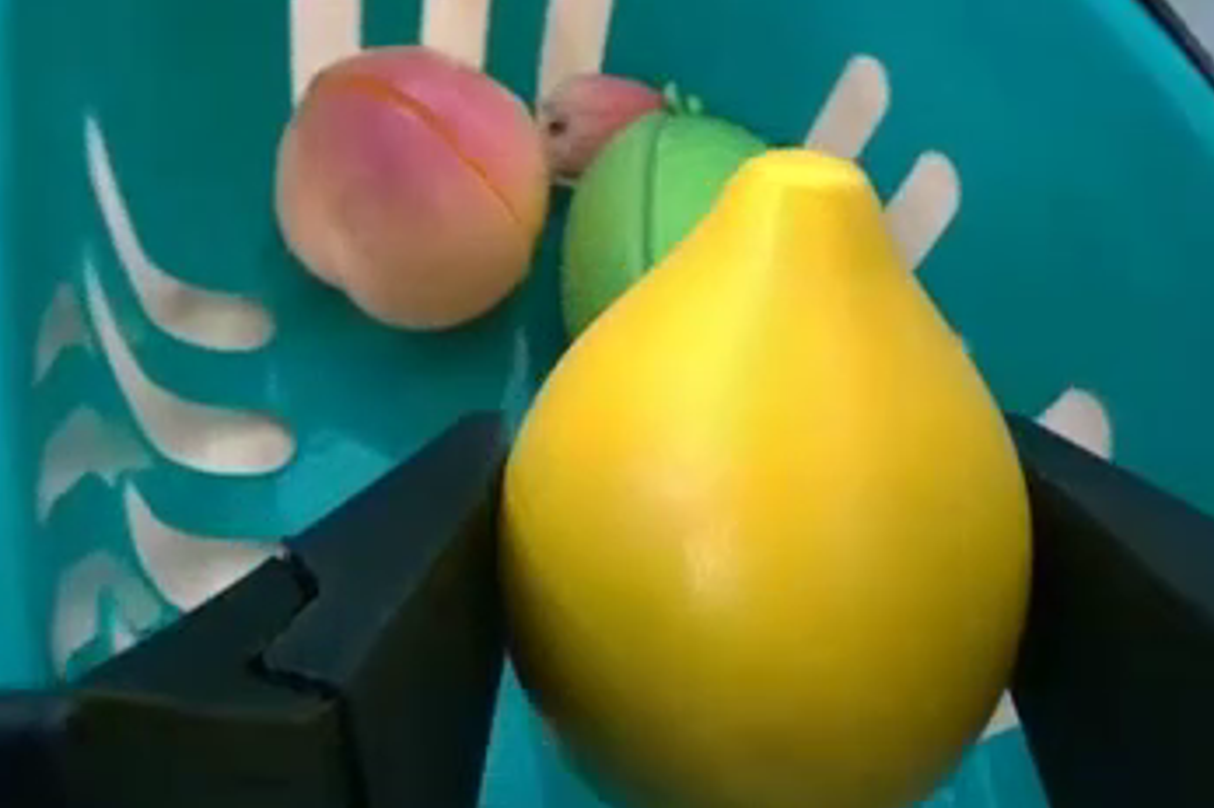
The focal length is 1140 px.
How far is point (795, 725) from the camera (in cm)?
8.0
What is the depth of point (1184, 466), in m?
0.179
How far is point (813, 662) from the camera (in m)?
0.079
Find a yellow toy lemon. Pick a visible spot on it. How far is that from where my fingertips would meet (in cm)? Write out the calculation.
Where the fingertips would meet: pixel (742, 466), depth ≈ 11.0 cm
Yellow toy lemon: pixel (771, 543), depth ≈ 8.0 cm
Forward = object depth - fingertip depth = 8.0 - 11.0 = -3.0 cm
Right of the fingertips ≈ -0.1 cm
Down from the fingertips ≈ 0.0 cm
Total distance = √(forward² + right² + down²) = √((-3.0)² + (-0.1)² + 0.0²) = 3.0 cm
